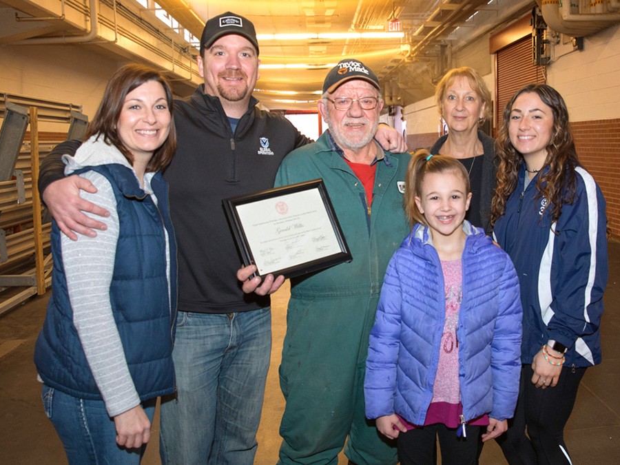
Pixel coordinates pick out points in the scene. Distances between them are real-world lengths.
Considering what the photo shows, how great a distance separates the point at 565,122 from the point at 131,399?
5.89ft

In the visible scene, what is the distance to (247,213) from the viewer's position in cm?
183

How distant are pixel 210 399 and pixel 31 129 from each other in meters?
4.71

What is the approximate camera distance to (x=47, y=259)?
705 cm

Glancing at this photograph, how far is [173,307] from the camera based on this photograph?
1738mm

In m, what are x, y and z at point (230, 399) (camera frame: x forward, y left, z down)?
(2.19, 0.33, 0.69)

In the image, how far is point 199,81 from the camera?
1716 centimetres

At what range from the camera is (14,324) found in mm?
5197

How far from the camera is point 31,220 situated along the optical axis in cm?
714

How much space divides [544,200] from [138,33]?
11126mm

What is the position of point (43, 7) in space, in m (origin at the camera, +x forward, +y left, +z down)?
(7.02, 3.46, -2.92)

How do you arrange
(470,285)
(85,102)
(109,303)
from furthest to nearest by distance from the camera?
(85,102), (470,285), (109,303)

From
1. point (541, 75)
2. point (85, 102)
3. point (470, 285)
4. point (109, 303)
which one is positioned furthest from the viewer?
point (85, 102)

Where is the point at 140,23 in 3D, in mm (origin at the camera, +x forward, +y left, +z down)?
(11390, 3600, -4446)

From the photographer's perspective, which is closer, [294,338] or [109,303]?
[109,303]

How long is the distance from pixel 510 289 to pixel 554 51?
8675 millimetres

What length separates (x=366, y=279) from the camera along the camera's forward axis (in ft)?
6.60

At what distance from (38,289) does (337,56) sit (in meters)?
12.5

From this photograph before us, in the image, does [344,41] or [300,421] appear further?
[344,41]

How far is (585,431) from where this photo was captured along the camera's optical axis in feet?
9.61

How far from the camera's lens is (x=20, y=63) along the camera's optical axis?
9.07m

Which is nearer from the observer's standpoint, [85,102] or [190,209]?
[190,209]

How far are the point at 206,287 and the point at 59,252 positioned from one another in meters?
0.68
